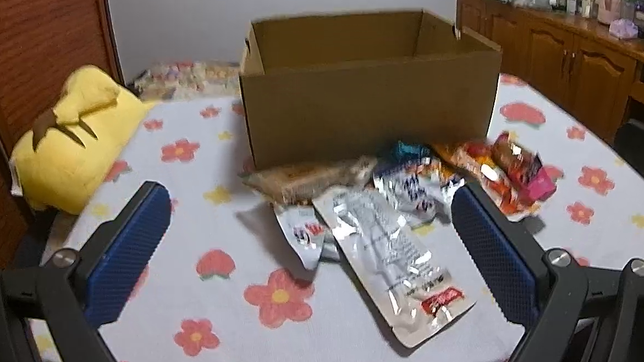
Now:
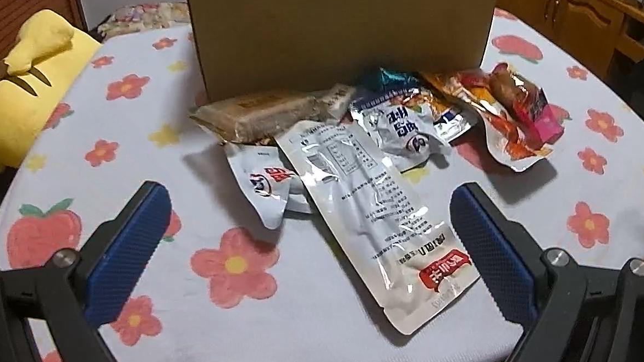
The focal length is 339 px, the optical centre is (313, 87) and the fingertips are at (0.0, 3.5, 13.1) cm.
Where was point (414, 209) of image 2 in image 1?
[420, 255]
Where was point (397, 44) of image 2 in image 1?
[413, 120]
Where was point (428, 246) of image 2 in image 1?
[429, 284]
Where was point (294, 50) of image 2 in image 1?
[327, 129]
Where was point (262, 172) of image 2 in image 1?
[303, 227]
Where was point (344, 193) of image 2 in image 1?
[365, 243]
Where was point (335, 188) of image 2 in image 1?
[358, 240]
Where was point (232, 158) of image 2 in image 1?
[279, 216]
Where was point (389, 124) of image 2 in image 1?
[404, 190]
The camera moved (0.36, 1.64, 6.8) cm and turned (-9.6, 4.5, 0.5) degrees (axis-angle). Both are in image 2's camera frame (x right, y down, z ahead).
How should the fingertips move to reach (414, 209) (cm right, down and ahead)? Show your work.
In image 1: (420, 255)
Lens distortion: too large to triangulate
Depth ≈ 20.1 cm
Right of the camera ≈ 6.5 cm
Down from the camera ≈ 7.9 cm
From the fingertips = (right, down, depth) - fingertips = (6.5, 7.9, 20.1) - (0.0, 3.5, 13.1) = (6.5, 4.4, 7.0) cm
Would the fingertips close on that exact spot? no
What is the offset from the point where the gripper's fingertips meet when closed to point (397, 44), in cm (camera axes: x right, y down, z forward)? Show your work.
In image 1: (413, 120)
Lens distortion: too large to triangulate
Depth ≈ 31.9 cm
Right of the camera ≈ 8.1 cm
Down from the camera ≈ -4.1 cm
From the fingertips = (right, down, depth) - fingertips = (8.1, -4.1, 31.9) - (0.0, 3.5, 13.1) = (8.1, -7.6, 18.8) cm
Would the fingertips close on that exact spot? no
